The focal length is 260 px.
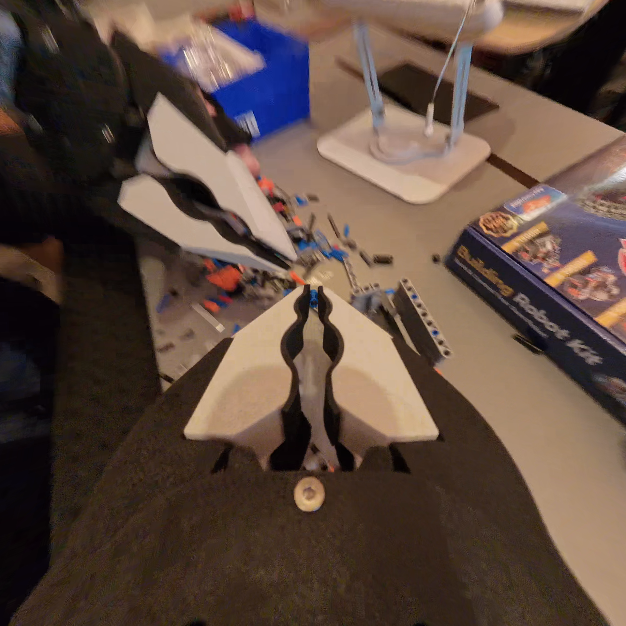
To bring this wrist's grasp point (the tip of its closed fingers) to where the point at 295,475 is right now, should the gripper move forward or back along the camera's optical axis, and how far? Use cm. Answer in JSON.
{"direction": "back", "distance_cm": 10.0}

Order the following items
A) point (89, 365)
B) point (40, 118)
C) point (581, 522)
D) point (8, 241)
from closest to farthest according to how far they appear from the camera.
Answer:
point (40, 118) < point (581, 522) < point (89, 365) < point (8, 241)

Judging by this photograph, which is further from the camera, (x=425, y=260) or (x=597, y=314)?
(x=425, y=260)

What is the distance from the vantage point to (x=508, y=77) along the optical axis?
1.737m

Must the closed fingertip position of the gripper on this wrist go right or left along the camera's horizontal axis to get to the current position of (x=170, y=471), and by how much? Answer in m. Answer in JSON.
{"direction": "left", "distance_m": 0.031}

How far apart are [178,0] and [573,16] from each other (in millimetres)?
1353

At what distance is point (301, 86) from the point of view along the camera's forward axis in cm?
44.5

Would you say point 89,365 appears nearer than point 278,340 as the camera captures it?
No

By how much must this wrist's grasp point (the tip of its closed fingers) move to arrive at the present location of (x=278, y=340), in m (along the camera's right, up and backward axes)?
(-0.013, -0.025, 0.059)

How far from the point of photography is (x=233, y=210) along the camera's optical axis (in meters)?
0.142

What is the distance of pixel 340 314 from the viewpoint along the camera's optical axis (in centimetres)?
10.7

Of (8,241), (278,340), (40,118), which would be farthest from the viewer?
(8,241)

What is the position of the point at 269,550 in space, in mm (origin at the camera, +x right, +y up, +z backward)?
(-7, -39, -43)

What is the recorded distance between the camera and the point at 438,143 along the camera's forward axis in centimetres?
39.7

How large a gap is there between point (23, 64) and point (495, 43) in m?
0.326

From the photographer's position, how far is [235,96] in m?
0.400

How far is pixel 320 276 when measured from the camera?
1.039ft

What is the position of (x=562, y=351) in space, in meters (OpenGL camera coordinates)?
(0.212, -0.033, -0.223)

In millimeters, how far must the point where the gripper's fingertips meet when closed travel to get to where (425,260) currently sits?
210

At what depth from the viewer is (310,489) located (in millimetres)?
52

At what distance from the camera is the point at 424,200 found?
350 millimetres

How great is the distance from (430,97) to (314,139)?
0.728ft

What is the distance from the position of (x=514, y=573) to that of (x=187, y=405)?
7.3 cm

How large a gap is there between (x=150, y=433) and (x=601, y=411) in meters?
0.321

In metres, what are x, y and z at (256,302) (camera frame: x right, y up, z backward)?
(-0.066, 0.013, -0.309)

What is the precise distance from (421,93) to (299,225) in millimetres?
387

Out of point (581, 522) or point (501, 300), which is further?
point (501, 300)
